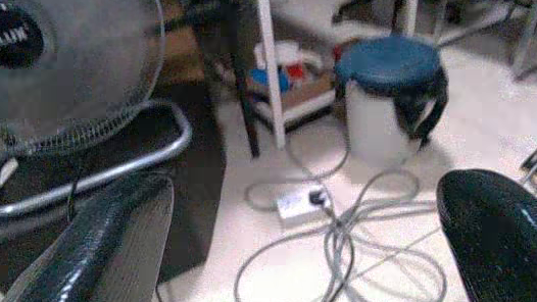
- the white power strip at pixel [300, 207] length (mm): 134
- the white power strip at pixel [300, 207] / the fan at pixel [52, 15] distance (mm): 668
- required jaw opening for the white power strip at pixel [300, 207] (mm): 85
- far object the fan at pixel [52, 15] vs the white power strip at pixel [300, 207]: white power strip
